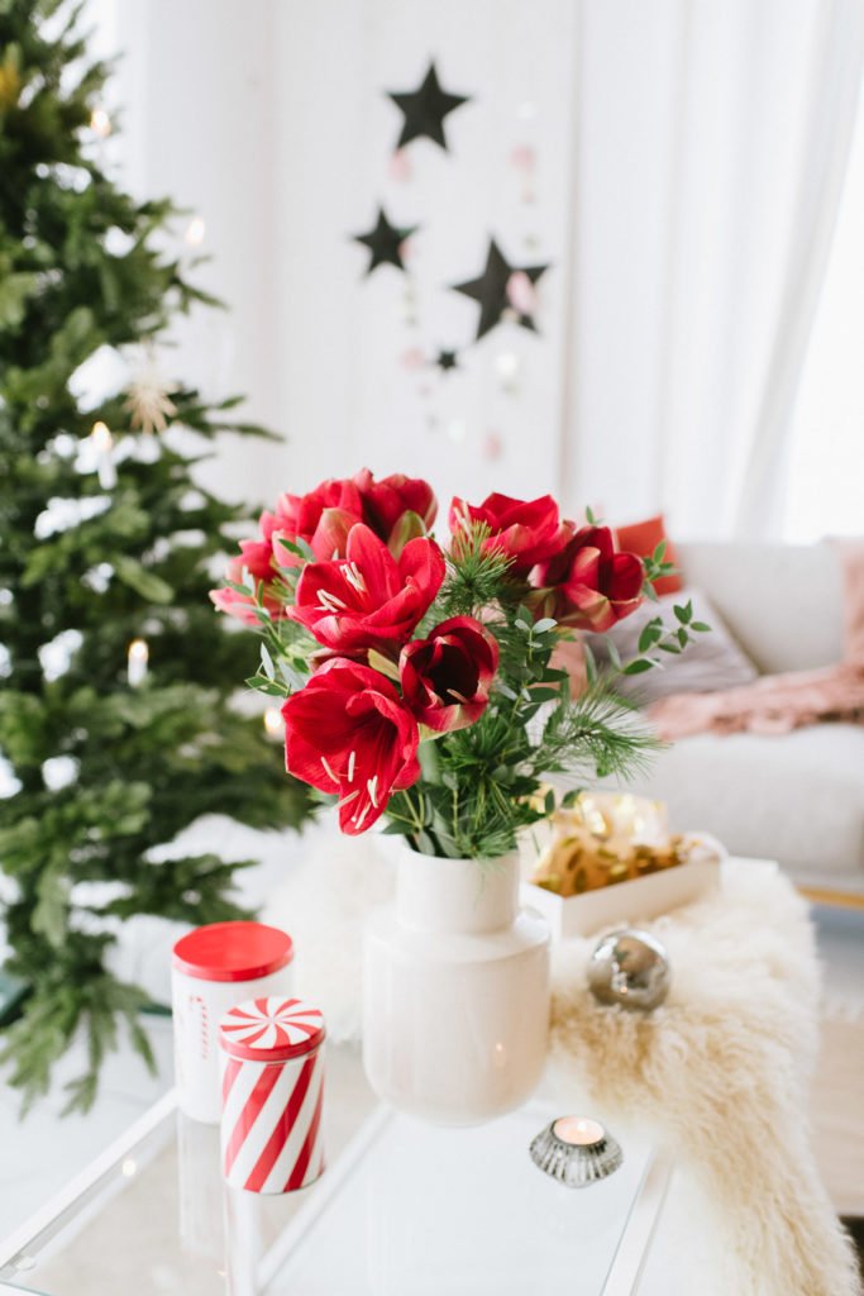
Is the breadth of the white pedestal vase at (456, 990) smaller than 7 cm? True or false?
False.

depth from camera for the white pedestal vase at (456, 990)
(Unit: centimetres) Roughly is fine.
Around 141 cm.

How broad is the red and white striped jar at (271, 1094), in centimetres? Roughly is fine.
Around 8 cm.

